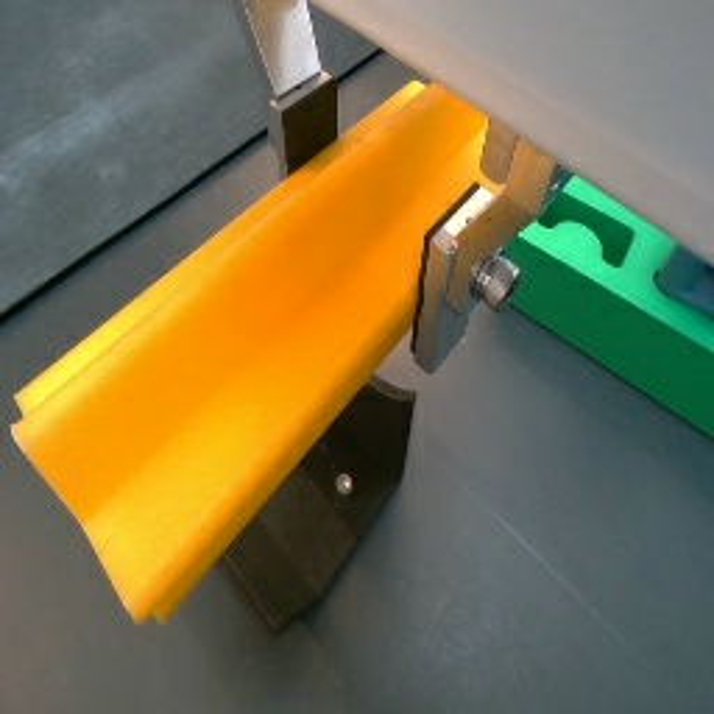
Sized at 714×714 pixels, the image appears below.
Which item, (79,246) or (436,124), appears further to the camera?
(79,246)

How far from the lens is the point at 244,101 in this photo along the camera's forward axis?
0.435 meters

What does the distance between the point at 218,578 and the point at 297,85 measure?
0.664 ft

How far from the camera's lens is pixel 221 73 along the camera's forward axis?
42.5 centimetres

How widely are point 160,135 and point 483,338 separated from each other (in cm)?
31.5

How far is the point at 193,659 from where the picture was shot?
23.2 centimetres

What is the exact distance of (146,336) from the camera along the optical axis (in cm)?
11.2

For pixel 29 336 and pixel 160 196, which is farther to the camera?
pixel 160 196

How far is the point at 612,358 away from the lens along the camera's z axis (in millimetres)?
308

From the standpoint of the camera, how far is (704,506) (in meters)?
0.269

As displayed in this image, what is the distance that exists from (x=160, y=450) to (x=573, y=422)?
27.6 centimetres

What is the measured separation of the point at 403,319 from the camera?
0.138m

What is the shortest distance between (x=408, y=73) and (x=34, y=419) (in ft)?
1.646

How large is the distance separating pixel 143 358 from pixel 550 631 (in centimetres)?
23.6

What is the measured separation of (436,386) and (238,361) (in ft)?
0.699

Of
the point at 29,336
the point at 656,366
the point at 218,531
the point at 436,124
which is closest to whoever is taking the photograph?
the point at 218,531

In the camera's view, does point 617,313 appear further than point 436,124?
Yes

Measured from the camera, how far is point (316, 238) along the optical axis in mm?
135

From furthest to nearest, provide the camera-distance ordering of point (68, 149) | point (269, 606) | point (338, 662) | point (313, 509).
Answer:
point (68, 149), point (313, 509), point (338, 662), point (269, 606)

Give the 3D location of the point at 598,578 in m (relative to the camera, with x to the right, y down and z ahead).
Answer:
(0.144, 0.096, 0.249)

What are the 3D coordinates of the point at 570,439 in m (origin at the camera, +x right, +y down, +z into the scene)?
(0.149, 0.042, 0.291)

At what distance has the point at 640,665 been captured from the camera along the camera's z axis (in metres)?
0.229

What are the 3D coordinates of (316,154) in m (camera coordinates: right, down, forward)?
(-0.012, -0.058, 0.166)
